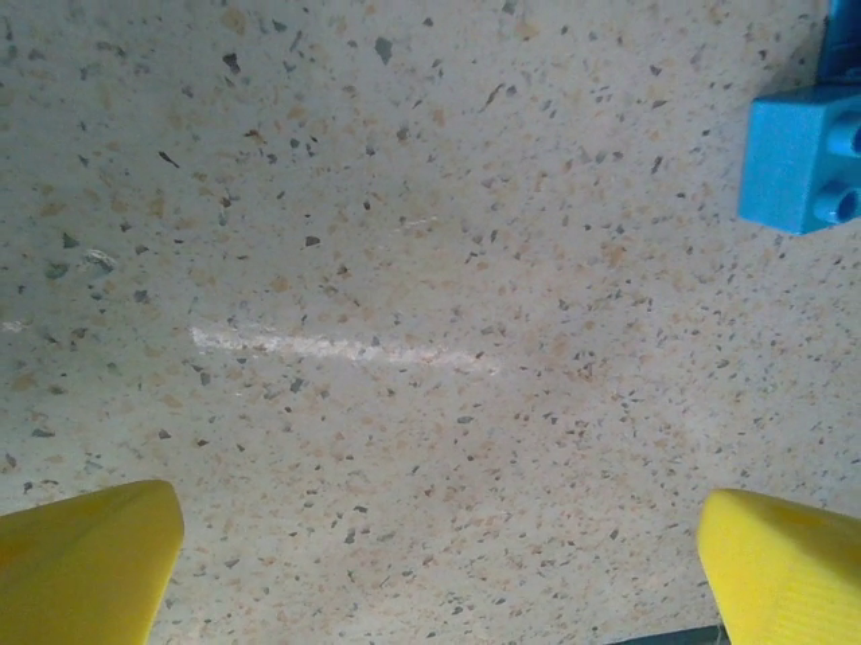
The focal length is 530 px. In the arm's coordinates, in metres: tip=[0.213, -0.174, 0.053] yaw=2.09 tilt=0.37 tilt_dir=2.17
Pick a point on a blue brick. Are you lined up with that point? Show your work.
Blue brick: pixel (806, 160)
Spot straight below the gripper: (374, 388)
Error right in the image ~ 0.105 m
Error up in the image ~ 0.052 m
Image right, in the arm's axes = (cos(yaw), sin(yaw)) = (cos(2.09), sin(2.09)) = (-0.496, 0.868)
Image up, in the arm's axes = (-sin(yaw), cos(yaw)) = (-0.868, -0.496)
Move = error right * image right + error up * image up = 0.105 * (-0.496, 0.868) + 0.052 * (-0.868, -0.496) = (-0.097, 0.065) m
Goal = tip + move = (0.213, -0.174) + (-0.097, 0.065) = (0.116, -0.109) m
Distance to move = sqrt((-0.097)**2 + 0.065**2) = 0.117 m
Lined up (within 0.02 m)? 0.117 >= 0.02, so no
